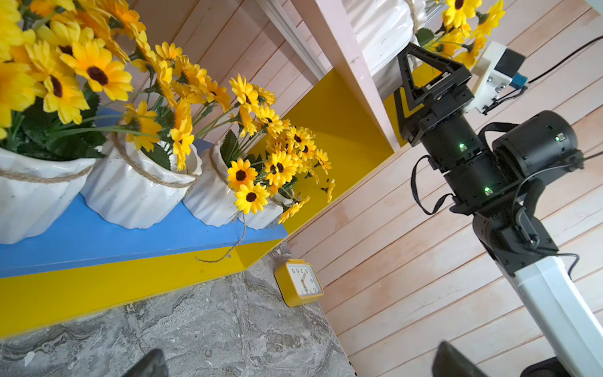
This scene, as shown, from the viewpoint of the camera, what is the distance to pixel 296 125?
554 millimetres

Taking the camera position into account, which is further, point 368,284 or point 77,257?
point 368,284

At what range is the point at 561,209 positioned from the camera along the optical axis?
624 millimetres

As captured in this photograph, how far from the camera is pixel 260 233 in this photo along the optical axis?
460 millimetres

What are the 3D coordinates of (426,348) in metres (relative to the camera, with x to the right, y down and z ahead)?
(0.345, 0.414, 0.722)

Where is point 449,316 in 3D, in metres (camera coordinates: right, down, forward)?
(0.397, 0.321, 0.707)

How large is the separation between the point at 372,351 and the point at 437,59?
0.756 m

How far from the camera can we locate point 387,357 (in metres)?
0.761

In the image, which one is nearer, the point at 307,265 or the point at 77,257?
the point at 77,257

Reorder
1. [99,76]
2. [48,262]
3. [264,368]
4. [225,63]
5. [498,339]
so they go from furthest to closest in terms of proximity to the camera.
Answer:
[498,339] > [225,63] > [264,368] > [48,262] > [99,76]

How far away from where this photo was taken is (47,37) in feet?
0.500

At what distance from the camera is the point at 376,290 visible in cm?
79.1

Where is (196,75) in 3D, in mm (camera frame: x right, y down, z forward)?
(-104, -104, 272)

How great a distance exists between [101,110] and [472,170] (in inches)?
14.88

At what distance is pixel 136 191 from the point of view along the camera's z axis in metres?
0.243

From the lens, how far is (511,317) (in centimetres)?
65.0

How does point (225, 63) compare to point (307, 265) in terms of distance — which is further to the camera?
point (307, 265)

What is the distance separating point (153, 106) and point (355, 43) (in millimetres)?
158

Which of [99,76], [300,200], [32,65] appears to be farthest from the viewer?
[300,200]

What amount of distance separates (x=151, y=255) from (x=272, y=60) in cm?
51.9

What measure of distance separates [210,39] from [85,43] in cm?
42.5

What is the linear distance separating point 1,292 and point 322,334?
616 mm

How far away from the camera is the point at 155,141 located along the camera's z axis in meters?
0.208
